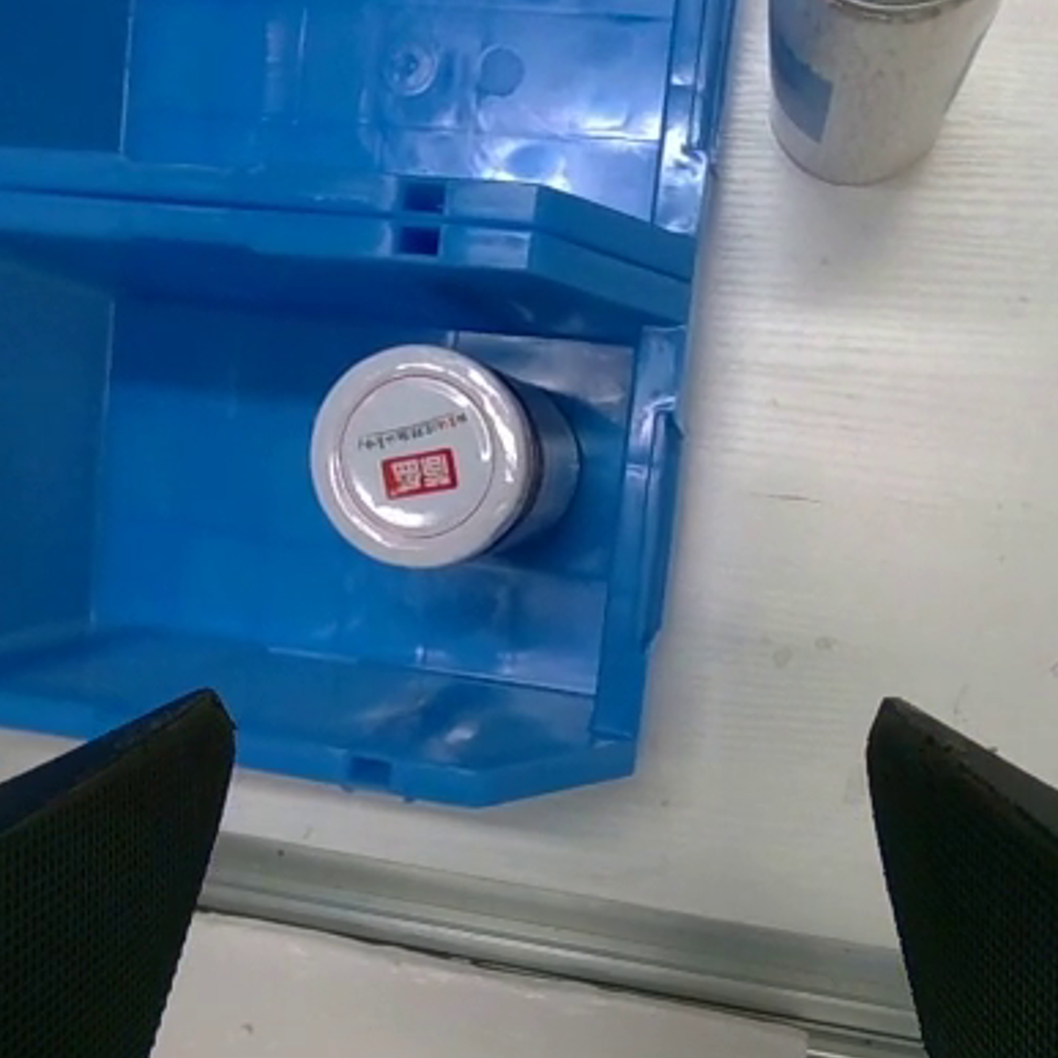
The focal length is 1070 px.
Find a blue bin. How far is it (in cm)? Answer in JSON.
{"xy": [83, 534], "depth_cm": 40.4}
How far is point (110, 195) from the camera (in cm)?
28.5
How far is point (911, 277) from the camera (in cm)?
35.7
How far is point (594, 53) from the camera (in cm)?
36.5
